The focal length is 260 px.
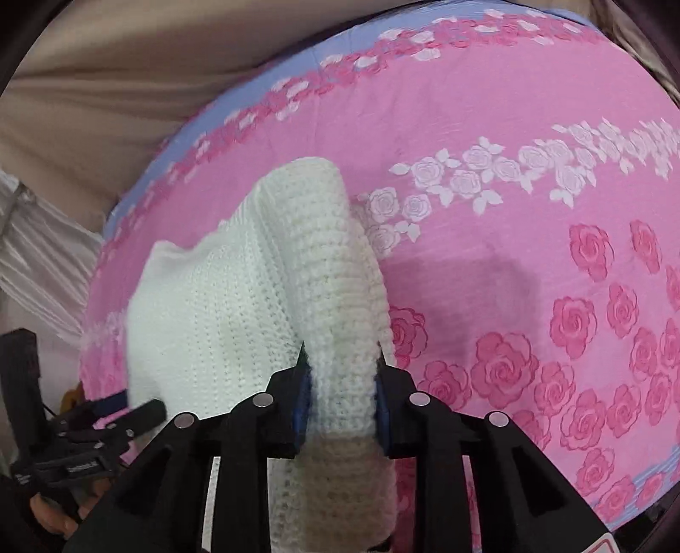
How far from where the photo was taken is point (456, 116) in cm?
17.3

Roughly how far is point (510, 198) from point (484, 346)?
97 mm

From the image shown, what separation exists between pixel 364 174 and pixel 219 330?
0.505 feet

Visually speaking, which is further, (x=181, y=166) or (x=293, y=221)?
(x=181, y=166)

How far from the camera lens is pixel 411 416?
7.4cm

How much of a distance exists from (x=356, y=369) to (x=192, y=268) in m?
0.141

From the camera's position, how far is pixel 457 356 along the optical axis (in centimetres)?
13.3

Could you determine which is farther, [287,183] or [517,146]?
[517,146]

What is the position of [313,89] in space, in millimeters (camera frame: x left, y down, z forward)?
(37, -262, 277)

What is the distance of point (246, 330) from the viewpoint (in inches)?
5.28

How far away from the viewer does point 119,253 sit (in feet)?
1.475

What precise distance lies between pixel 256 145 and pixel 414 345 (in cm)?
29.0

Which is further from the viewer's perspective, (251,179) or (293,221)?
(251,179)

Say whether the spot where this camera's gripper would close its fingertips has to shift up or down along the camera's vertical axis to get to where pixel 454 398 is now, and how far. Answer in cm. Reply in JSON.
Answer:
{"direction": "down", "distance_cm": 2.5}

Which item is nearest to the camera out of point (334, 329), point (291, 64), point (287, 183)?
point (334, 329)

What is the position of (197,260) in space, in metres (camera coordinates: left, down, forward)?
(0.106, -0.020, 0.175)

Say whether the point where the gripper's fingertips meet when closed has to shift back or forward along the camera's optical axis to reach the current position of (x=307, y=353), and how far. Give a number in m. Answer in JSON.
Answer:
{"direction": "back", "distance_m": 0.025}

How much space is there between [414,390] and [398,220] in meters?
0.119

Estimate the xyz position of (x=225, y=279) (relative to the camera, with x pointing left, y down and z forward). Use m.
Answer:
(0.071, -0.005, 0.151)

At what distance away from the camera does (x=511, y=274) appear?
130 millimetres

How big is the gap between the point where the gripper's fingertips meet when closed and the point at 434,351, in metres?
0.053

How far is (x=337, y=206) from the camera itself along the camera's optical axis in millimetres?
114

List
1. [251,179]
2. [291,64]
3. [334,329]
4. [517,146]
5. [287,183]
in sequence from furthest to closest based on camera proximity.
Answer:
[291,64] → [251,179] → [517,146] → [287,183] → [334,329]

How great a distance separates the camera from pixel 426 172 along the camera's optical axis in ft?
0.560

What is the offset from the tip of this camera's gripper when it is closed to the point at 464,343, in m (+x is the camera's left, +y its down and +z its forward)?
(-0.068, -0.005, 0.004)

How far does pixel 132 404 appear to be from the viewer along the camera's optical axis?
170 millimetres

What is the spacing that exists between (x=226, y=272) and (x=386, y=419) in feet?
0.410
